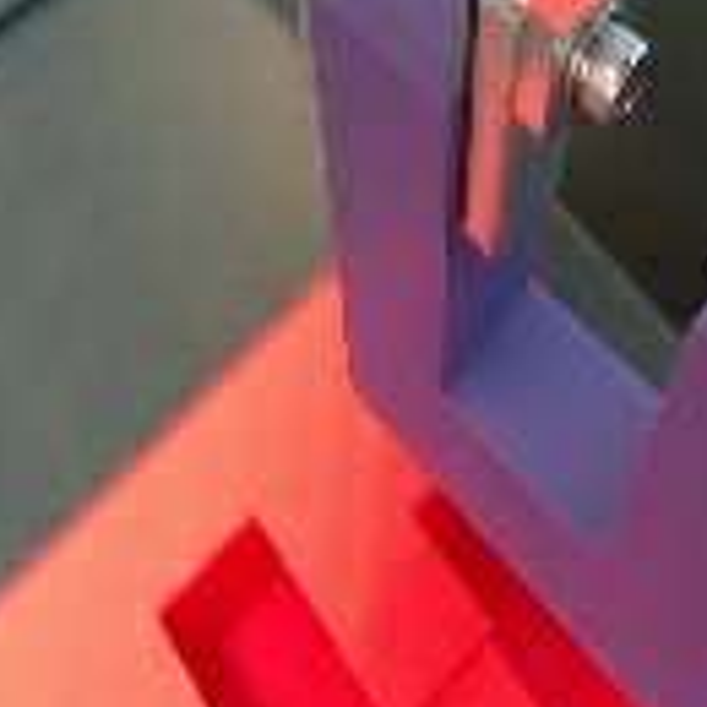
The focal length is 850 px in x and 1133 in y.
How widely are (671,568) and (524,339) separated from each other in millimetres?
53

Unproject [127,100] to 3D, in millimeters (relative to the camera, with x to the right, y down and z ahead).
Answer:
(-101, -85, 379)

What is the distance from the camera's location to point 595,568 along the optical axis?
0.544 feet

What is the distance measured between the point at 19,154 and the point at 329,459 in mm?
203

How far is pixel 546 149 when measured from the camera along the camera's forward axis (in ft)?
0.450

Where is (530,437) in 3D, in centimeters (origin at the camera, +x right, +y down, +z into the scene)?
(3.7, 1.3, 17.5)

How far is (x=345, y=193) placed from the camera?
162 millimetres

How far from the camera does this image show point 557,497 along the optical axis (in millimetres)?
170

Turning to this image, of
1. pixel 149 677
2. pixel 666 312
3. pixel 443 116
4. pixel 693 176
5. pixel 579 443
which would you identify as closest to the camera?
pixel 443 116

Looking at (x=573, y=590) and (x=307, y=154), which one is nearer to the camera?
(x=573, y=590)

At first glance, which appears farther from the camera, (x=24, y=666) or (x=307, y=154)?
(x=307, y=154)

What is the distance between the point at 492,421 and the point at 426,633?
7.3 cm

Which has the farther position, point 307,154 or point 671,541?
point 307,154

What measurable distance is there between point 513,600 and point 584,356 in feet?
0.345

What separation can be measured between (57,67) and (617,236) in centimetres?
25.5

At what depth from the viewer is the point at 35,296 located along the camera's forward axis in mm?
344

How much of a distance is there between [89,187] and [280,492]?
0.546 ft

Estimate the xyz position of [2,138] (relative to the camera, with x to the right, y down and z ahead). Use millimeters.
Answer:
(-155, -71, 376)

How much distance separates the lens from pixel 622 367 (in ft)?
0.596

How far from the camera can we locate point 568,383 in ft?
0.589

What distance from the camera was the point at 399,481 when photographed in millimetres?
249

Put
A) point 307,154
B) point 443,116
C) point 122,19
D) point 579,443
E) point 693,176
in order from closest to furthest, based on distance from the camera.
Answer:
point 443,116 → point 579,443 → point 693,176 → point 307,154 → point 122,19

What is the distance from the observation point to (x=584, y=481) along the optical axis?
0.170m
